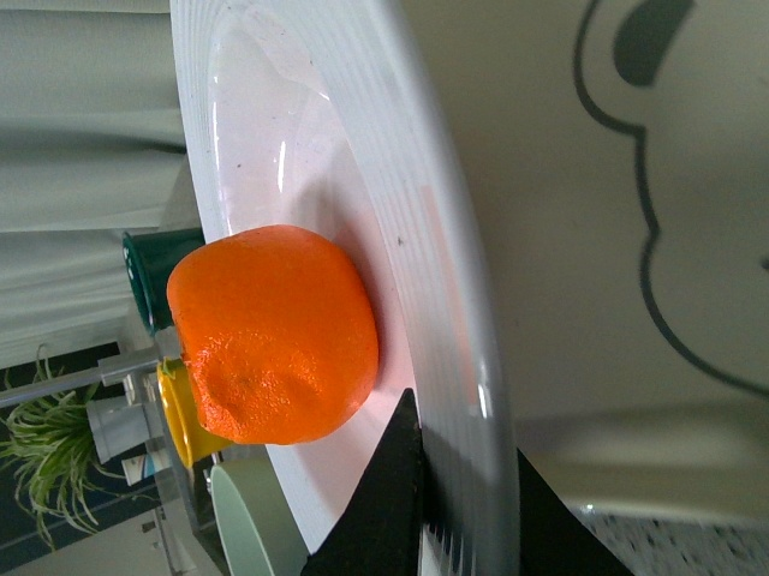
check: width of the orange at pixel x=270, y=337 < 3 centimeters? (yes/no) No.
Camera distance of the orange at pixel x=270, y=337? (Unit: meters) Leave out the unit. 0.126
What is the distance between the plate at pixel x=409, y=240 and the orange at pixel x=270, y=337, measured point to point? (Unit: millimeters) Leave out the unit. 71
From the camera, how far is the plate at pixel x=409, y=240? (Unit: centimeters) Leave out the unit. 6.6
